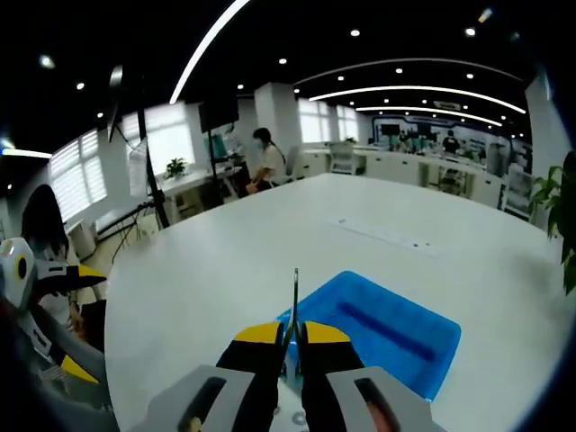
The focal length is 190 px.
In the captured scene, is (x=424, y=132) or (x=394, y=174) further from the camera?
(x=424, y=132)

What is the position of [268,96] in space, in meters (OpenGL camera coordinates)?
(-0.470, 2.915, -3.340)

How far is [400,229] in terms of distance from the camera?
0.417 metres

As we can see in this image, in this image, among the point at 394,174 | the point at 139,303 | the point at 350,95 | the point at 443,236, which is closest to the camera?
the point at 139,303

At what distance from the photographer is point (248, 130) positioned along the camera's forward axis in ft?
13.752

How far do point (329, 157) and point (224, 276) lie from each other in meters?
2.988

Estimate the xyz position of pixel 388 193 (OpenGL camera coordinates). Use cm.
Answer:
(39.2, 15.6, -68.2)

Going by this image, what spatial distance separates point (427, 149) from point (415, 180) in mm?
2959

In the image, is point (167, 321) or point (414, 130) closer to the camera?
point (167, 321)

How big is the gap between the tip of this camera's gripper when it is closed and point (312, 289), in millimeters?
163

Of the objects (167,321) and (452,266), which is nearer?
(167,321)

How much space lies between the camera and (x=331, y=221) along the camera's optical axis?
493 millimetres

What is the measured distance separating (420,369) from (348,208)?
0.496m

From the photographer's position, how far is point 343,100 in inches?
194.04

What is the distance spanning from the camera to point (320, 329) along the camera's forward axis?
9.3 centimetres

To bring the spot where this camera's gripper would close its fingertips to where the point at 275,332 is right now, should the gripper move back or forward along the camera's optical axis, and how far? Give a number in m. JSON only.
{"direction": "back", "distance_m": 0.039}

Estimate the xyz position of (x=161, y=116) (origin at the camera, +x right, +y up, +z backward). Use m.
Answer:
(-2.751, 2.465, -2.812)

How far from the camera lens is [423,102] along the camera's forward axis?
11.458 ft

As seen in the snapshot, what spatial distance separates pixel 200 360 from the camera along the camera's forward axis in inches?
6.99

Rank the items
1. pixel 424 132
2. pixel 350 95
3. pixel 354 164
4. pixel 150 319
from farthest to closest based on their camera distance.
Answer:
1. pixel 350 95
2. pixel 424 132
3. pixel 354 164
4. pixel 150 319

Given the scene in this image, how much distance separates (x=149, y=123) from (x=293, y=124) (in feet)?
10.764

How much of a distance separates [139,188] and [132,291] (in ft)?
1.444

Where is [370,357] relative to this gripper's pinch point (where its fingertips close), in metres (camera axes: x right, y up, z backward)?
(0.085, -0.078, -0.039)

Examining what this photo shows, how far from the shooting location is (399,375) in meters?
0.133

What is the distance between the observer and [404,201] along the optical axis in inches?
23.12

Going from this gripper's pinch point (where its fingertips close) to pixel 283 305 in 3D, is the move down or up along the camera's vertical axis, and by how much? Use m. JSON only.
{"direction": "down", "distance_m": 0.045}

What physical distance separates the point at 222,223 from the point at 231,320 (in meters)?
0.381
